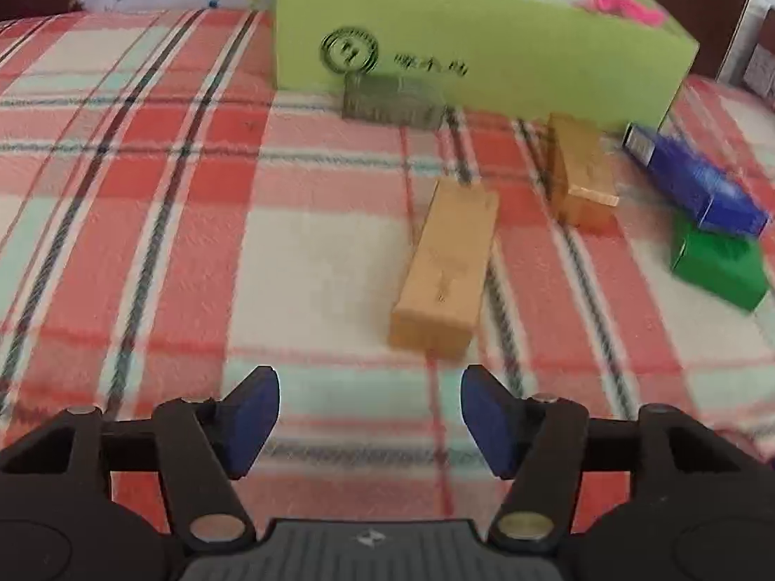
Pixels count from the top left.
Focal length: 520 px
Rotate the picture 90 degrees anticlockwise: which edge, top or bottom, is the blue box at 697,179 now closer to? -> Top
Is more or less of the blue box at 697,179 found on the photo's right half than on its left half? -> More
